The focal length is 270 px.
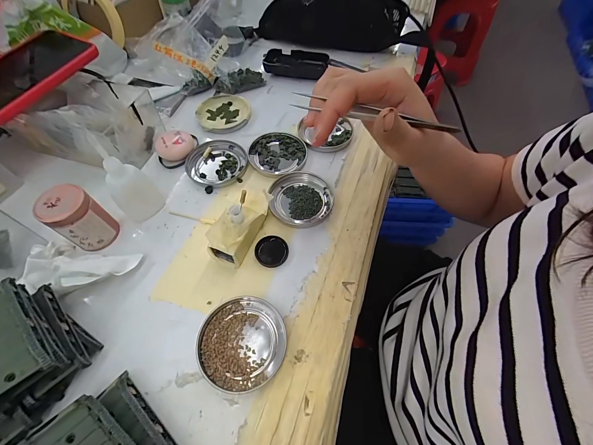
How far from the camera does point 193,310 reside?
0.270m

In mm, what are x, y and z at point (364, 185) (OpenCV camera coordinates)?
(87, -48, 349)

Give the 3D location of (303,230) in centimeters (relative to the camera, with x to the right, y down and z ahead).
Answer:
(0.9, 0.9, 31.8)

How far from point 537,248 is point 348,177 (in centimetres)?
20.4

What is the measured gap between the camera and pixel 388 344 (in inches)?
13.92

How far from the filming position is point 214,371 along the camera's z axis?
9.39 inches

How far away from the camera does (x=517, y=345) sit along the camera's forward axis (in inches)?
7.51

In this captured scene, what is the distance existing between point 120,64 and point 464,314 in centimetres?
61.9

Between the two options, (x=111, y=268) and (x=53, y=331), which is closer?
(x=53, y=331)

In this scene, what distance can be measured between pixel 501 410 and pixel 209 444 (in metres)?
0.212

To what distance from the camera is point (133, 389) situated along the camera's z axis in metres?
0.225

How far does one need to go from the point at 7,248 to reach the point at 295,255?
0.298m

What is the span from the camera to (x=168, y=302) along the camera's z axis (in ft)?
0.896

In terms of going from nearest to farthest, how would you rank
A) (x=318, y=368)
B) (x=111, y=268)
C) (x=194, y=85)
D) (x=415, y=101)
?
(x=415, y=101), (x=318, y=368), (x=111, y=268), (x=194, y=85)

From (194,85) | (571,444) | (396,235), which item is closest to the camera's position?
(571,444)

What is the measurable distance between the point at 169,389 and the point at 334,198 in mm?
257

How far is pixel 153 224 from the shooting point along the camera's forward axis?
321 millimetres

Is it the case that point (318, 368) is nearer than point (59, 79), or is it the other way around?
point (318, 368)

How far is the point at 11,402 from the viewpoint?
0.640 feet

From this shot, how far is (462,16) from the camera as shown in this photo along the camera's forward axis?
5.650 feet

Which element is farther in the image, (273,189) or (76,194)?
(273,189)

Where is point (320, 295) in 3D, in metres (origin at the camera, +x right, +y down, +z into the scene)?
(0.024, 0.074, 0.279)

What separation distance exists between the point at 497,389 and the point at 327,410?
126 mm
